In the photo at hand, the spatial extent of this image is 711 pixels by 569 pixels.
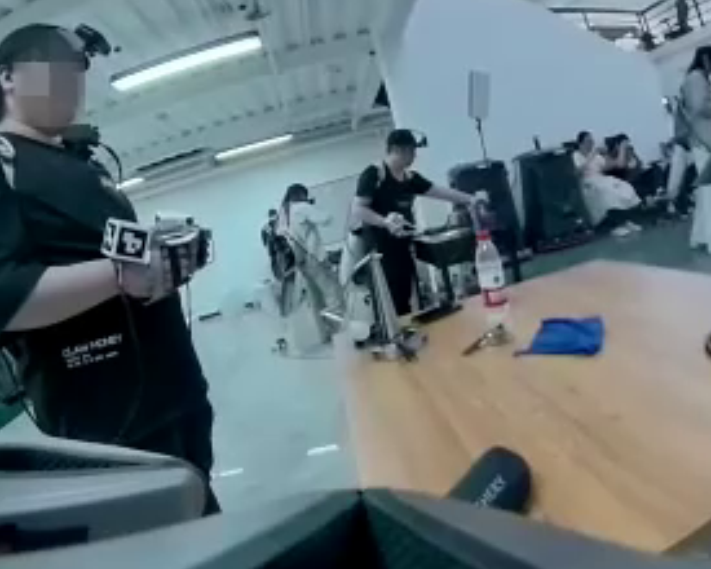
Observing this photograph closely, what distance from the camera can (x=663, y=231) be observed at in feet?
10.842

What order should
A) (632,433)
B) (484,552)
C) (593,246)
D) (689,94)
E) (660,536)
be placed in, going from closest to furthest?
(484,552), (660,536), (632,433), (689,94), (593,246)

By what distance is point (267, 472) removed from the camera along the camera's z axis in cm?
197.3

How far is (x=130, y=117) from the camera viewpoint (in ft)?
11.904

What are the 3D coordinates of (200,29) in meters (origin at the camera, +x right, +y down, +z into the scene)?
(-1.258, -2.089, 2.758)

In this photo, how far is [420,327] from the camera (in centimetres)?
109.9

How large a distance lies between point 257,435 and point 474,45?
426.6 cm

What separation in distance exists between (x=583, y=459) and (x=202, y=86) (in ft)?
13.957

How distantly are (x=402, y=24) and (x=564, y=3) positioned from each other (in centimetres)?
347.7

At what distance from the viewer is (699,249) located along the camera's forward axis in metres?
2.504

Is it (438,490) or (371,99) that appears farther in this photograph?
(371,99)

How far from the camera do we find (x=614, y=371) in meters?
0.584

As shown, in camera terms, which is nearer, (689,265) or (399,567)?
(399,567)

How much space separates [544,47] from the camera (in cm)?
397.4

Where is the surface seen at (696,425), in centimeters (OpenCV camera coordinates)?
(44.1, 17.8, 39.0)

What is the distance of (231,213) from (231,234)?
263 millimetres

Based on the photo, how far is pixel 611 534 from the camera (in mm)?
300

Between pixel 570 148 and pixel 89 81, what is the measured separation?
4862mm

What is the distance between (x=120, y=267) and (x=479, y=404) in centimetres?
67.8

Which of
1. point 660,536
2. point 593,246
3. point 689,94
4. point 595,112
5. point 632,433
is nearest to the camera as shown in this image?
point 660,536

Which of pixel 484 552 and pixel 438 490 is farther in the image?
pixel 438 490

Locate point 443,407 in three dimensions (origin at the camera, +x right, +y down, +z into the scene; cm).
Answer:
(15.0, 20.9, 63.7)

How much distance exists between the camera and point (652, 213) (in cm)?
377.0
